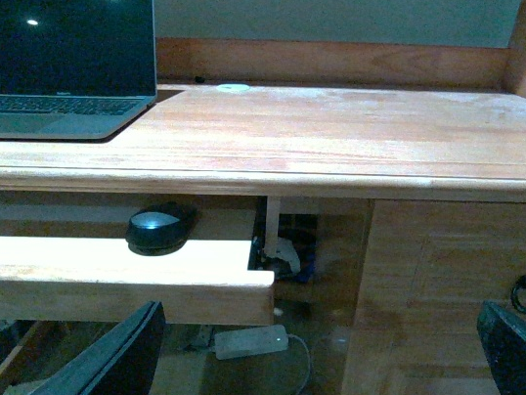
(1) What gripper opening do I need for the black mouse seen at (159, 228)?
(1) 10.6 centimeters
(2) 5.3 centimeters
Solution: (2)
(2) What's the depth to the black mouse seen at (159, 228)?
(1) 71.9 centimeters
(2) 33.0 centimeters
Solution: (2)
